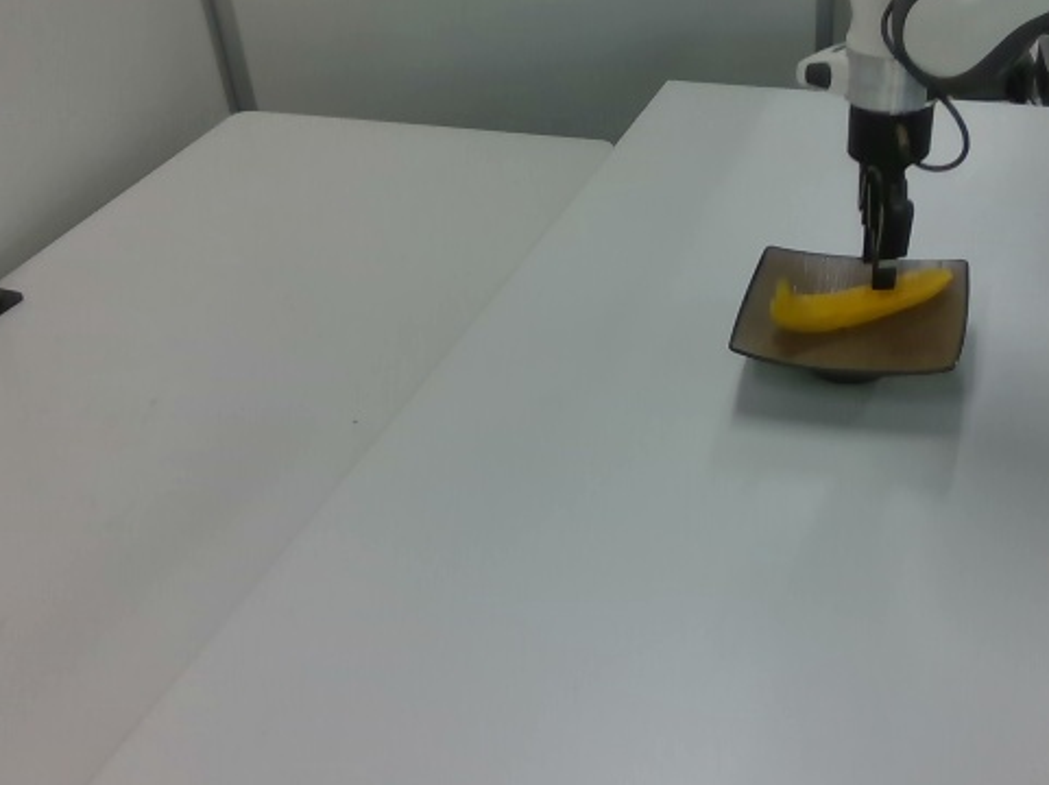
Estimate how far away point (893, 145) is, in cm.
118.7
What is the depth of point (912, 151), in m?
1.194
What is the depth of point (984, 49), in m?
1.003
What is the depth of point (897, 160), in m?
1.194
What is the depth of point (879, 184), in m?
1.219
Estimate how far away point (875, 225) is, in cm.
123.9
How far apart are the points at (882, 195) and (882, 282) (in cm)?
9.0
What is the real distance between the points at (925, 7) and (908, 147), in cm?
19.4
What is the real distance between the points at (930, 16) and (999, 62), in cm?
6.4
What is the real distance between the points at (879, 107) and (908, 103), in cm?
2.4
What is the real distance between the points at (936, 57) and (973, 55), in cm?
2.8
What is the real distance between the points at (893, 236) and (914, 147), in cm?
8.1
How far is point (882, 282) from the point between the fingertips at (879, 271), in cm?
4.0
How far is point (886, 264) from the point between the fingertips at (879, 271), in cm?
4.5
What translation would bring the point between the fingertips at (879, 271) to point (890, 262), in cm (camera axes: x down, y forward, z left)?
-0.2, -4.7, 0.0
